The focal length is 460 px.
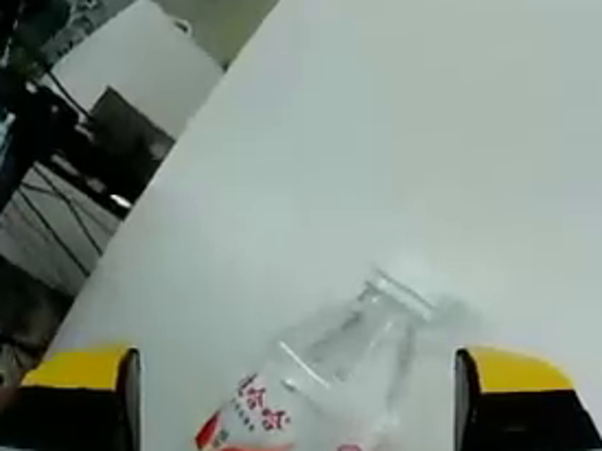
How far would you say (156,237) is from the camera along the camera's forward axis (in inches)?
15.57

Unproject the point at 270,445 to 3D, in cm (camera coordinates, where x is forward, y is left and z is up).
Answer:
(14.7, 1.0, -7.7)

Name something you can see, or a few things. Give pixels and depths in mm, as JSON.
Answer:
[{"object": "bottle", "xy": [296, 445], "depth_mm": 145}]

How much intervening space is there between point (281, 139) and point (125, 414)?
0.284 metres

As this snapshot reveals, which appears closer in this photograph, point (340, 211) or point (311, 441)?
point (311, 441)

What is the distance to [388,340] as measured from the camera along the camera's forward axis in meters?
0.164

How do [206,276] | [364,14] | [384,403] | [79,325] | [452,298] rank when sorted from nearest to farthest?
[384,403]
[452,298]
[206,276]
[364,14]
[79,325]

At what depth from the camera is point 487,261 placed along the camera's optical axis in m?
0.189

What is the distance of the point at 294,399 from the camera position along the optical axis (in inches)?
6.02

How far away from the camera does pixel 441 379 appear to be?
0.175 metres

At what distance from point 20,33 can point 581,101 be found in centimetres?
522.8

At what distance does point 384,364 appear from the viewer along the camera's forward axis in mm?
164

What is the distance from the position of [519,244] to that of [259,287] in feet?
0.502

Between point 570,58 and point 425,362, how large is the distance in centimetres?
17.1

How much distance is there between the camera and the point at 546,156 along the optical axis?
0.192 meters

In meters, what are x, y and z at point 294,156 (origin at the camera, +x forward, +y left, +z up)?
(0.324, 0.005, 0.049)

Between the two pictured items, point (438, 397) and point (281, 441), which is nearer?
point (281, 441)

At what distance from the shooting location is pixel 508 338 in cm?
16.5
